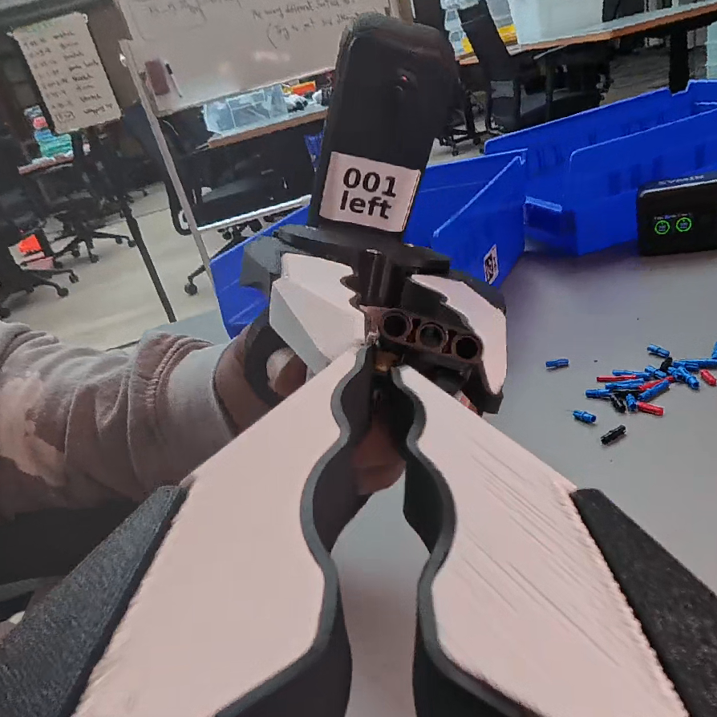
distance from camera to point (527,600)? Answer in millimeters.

74

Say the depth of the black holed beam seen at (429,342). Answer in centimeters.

15.0

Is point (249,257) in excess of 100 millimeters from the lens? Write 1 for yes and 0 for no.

1

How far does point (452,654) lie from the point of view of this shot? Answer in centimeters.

6.8

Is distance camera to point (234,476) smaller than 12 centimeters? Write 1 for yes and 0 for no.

1

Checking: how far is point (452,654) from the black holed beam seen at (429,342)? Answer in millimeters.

90

